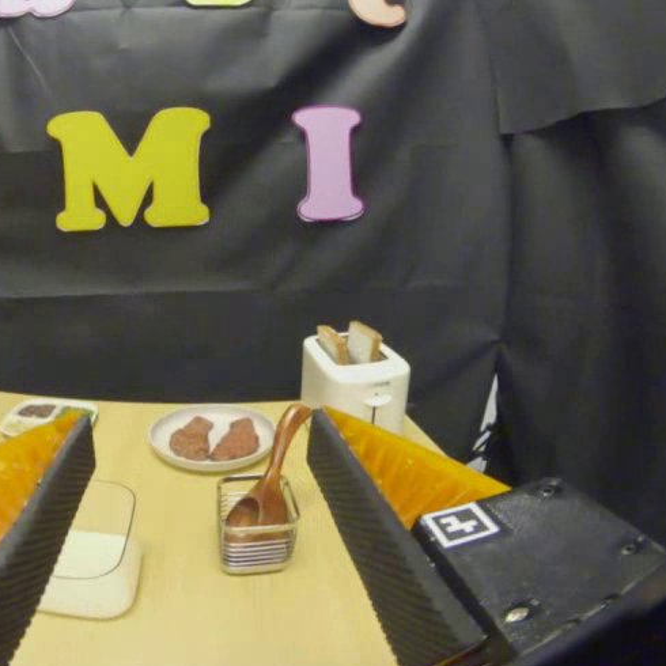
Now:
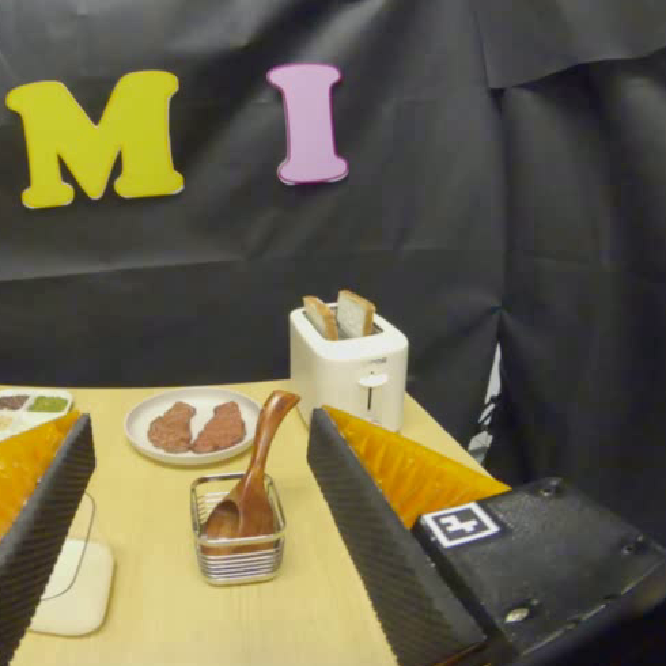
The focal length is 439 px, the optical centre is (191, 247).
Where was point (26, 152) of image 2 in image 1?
[63, 178]
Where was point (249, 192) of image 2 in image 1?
[270, 226]
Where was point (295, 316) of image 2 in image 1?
[309, 342]
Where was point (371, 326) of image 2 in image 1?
[377, 354]
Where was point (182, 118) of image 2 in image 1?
[212, 154]
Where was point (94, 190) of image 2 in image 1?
[125, 218]
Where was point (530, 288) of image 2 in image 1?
[527, 323]
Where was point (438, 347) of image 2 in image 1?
[438, 377]
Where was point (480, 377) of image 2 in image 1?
[477, 405]
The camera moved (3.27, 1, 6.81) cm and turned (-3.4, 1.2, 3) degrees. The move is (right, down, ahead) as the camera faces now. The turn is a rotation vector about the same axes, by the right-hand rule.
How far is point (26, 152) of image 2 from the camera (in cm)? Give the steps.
Same point in image 1: (63, 178)
Lens distortion: too large to triangulate
Depth by eye ≈ 86.4 cm
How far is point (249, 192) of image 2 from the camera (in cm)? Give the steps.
Same point in image 1: (270, 226)
Lens distortion: too large to triangulate
Depth by eye ≈ 91.6 cm
